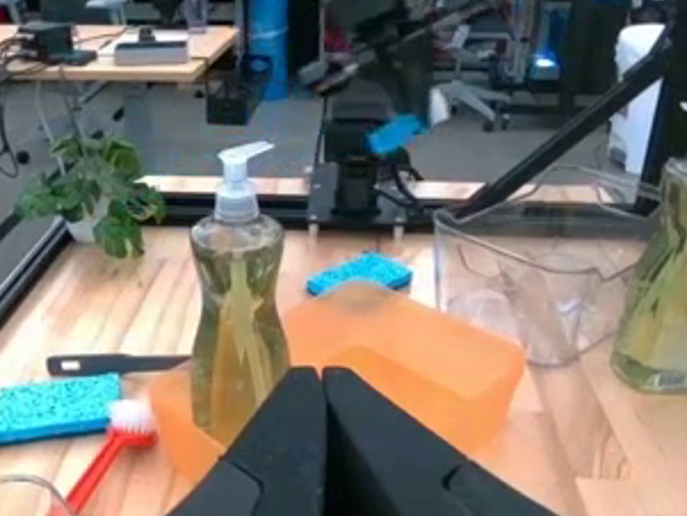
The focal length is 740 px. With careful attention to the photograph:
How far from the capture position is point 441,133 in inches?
153.55

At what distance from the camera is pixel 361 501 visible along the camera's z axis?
0.079m

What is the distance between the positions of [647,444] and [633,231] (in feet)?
1.337

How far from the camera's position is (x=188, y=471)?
0.542 metres

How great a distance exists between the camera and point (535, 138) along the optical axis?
3.894 meters

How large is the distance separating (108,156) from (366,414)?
33.62 inches

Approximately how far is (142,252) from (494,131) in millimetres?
3313

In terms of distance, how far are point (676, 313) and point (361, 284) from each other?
268 mm

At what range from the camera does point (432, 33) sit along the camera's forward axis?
0.668 metres

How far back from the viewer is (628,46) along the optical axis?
3.473 meters

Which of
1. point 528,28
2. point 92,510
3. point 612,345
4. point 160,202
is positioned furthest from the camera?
point 528,28

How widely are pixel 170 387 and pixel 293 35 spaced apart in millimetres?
4373

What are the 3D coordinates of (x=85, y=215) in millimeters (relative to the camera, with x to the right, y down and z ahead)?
(-300, -49, 832)

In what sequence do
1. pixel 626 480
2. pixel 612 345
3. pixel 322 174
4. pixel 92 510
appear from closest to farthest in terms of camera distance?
pixel 92 510, pixel 626 480, pixel 612 345, pixel 322 174

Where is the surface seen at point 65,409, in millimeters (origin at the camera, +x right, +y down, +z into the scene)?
(-232, 126, 590)

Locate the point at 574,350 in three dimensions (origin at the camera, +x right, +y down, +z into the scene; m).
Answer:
(0.213, 0.087, 0.718)

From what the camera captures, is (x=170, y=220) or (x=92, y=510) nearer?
(x=92, y=510)

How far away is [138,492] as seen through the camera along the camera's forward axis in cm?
53.1

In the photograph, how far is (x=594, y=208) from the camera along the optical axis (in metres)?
0.998

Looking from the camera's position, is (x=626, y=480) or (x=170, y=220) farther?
(x=170, y=220)

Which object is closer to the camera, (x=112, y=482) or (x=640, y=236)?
(x=112, y=482)

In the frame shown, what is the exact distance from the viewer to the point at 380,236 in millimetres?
950

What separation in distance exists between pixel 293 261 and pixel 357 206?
0.127 m
